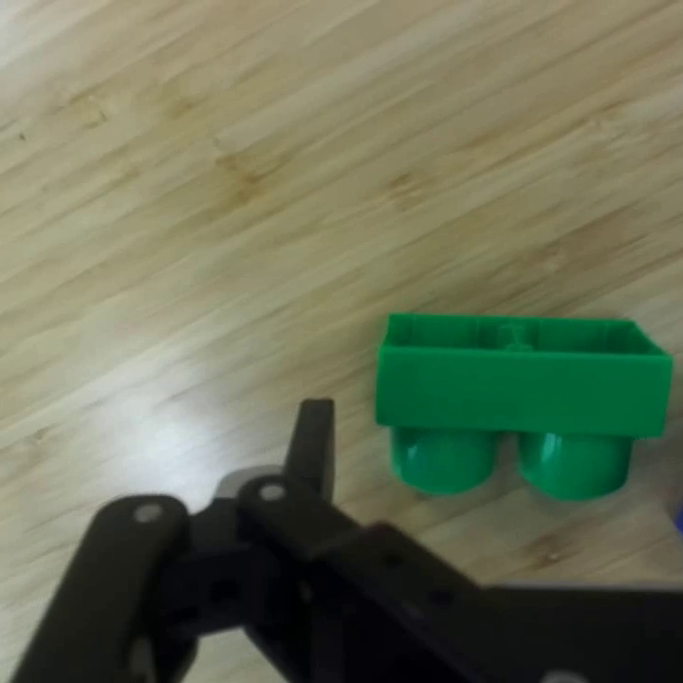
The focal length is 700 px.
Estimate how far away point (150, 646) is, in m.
0.087
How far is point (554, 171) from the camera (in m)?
0.168
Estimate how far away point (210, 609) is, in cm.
11.3
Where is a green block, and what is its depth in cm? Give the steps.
Pixel: (560, 380)
Opposite edges: (377, 403), (665, 411)
Size in pixels = √((665 - 377)² + (411 - 403)²) = 288 px
Actual size ≈ 5.7 cm
Distance from the camera = focal length · actual size / size in pixels = 700 · 5.7 / 288 = 13.9 cm
